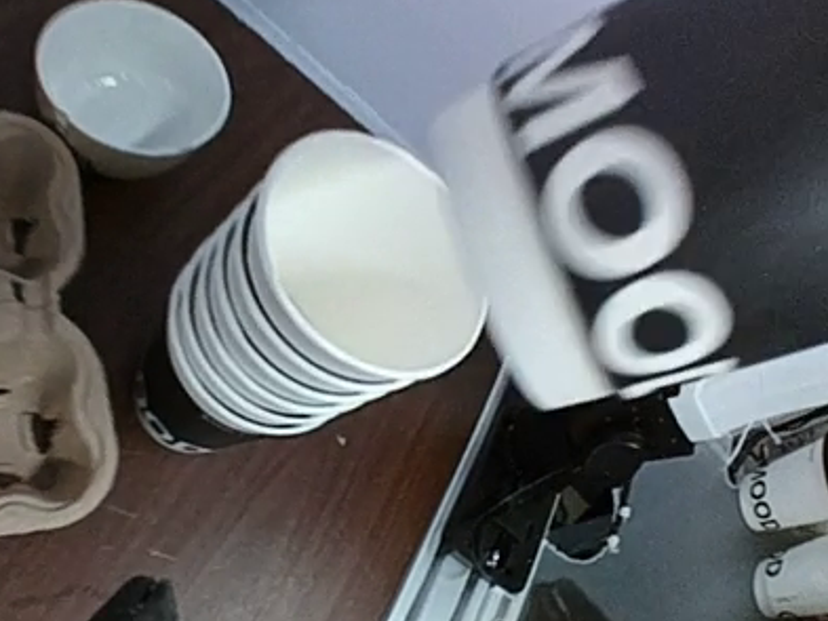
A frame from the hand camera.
> Of the right or left border of the picture, which does the lidless black cup at 748,125 sit nearer to?
right
> Which answer, left or right, is the true side of the gripper where the lidless black cup at 748,125 sits in the camera view?
right
